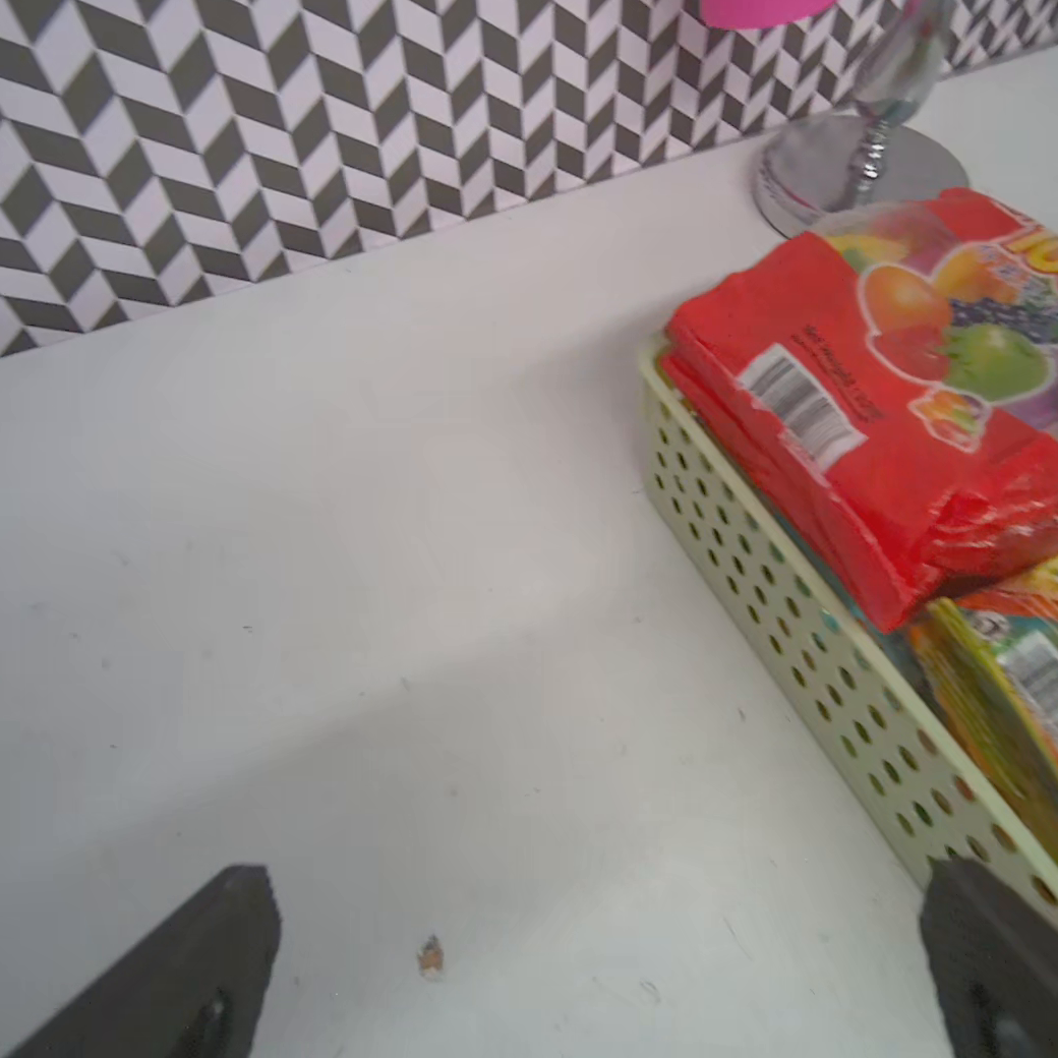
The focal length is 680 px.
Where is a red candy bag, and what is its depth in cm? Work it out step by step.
Position in the image: (946, 386)
Endpoints: (852, 213), (1057, 550)
Apparent size = √((1057 − 852)² + (550 − 213)²) = 394 px
Real size ≈ 14.7 cm
Depth = focal length × real size ÷ apparent size = 680 × 14.7 ÷ 394 = 25.4 cm
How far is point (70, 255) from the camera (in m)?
0.396
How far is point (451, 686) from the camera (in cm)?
29.1
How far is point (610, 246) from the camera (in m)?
0.473
